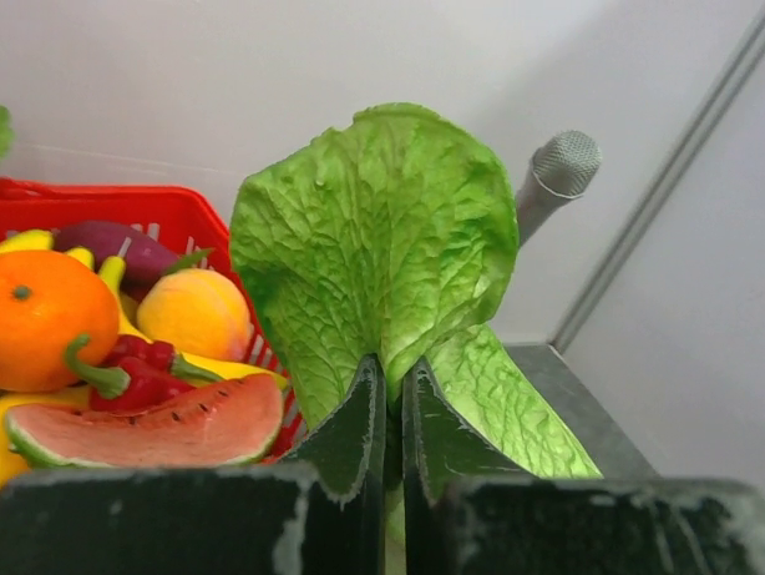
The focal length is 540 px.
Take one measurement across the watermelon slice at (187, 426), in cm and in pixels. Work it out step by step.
Actual size ≈ 13.4 cm
Edges: (14, 449), (283, 414)
Apparent size = sqrt((283 - 14)^2 + (449 - 414)^2) = 271 px
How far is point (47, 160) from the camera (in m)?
0.493
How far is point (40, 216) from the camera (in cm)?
42.6
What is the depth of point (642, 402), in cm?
86.1
